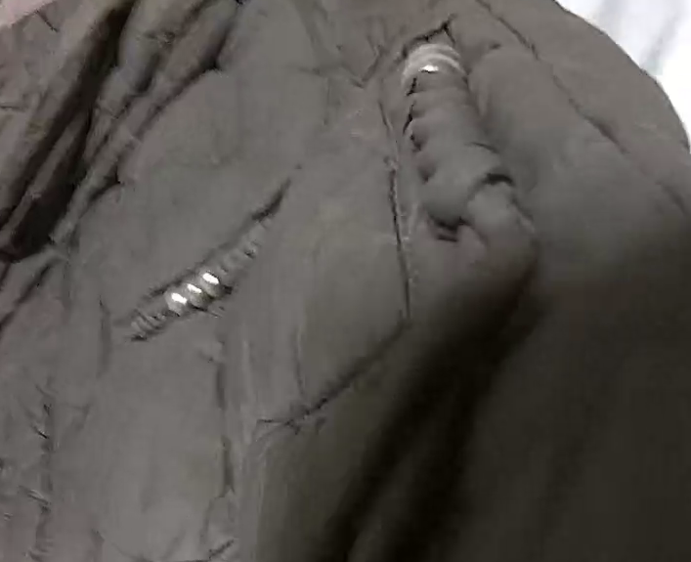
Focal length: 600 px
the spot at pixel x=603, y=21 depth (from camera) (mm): 177
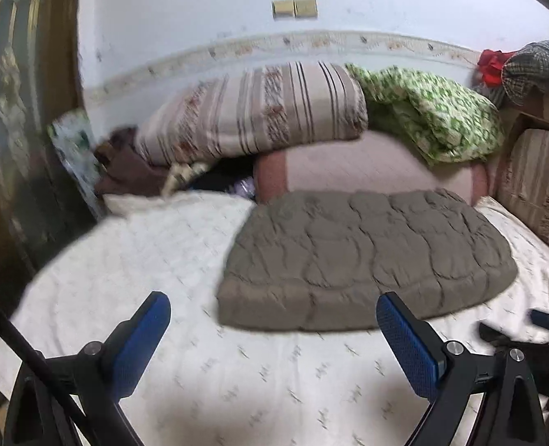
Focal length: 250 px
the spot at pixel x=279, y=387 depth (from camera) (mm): 276
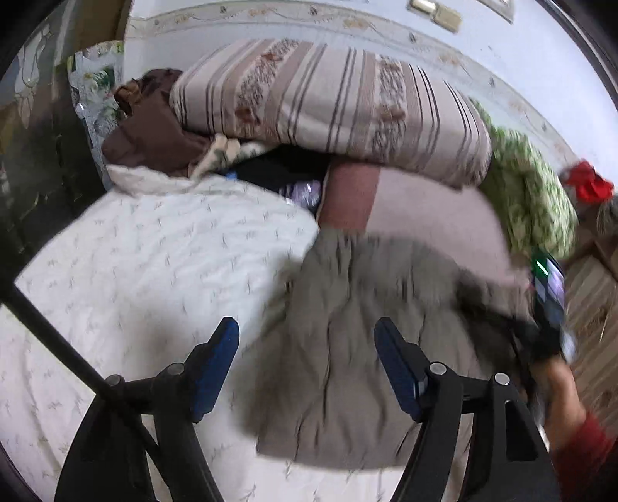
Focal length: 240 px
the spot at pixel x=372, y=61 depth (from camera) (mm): 433
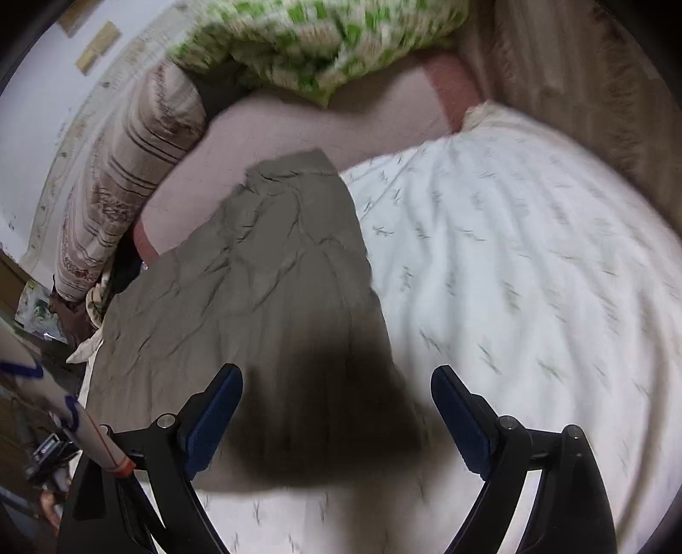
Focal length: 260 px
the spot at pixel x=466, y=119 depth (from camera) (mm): 328
